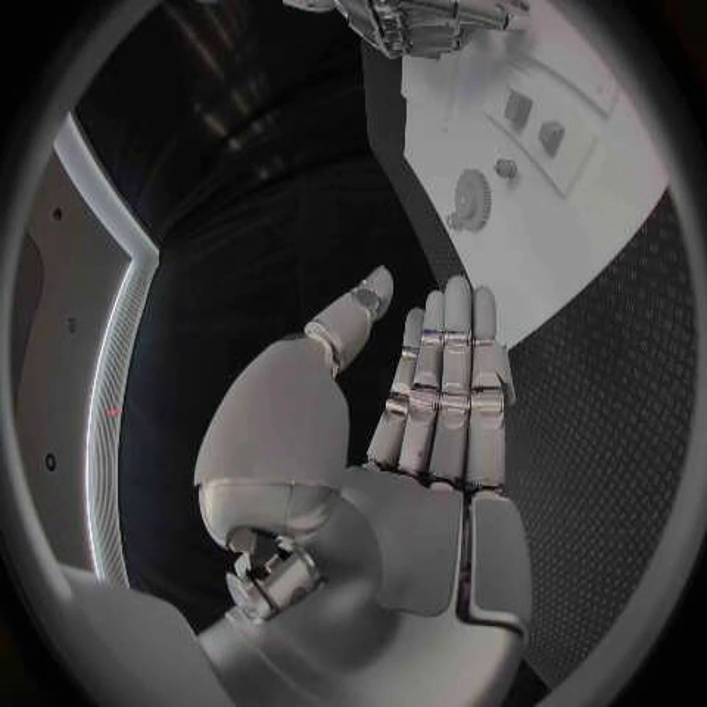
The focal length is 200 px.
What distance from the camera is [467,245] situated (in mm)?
251

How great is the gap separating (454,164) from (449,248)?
0.12 meters

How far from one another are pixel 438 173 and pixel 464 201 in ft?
0.35

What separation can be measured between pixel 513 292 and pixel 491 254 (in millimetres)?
50

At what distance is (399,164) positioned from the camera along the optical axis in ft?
1.39

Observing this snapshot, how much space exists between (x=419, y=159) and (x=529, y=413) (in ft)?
1.30

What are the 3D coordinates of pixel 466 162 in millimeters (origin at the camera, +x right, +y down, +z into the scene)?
(138, -194, 189)

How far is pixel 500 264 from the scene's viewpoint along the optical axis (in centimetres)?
19.2

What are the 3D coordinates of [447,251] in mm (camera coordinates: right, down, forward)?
(162, -149, 325)

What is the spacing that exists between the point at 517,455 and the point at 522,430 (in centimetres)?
3.4

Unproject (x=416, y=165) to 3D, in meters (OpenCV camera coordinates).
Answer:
(0.122, -0.312, 0.337)

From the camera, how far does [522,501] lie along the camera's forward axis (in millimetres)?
193

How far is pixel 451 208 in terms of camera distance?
0.26 meters

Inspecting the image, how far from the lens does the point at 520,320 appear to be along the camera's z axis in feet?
0.58

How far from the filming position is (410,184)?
40.6 centimetres

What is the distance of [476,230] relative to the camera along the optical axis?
0.21m

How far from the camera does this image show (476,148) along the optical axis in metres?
0.16
